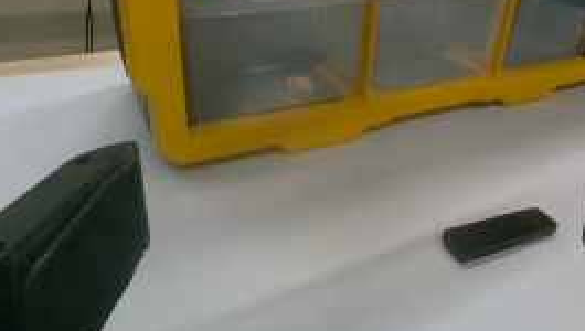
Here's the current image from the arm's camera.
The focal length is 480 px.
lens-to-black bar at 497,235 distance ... 236mm.
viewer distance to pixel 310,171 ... 290mm.
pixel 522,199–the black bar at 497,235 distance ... 50mm.
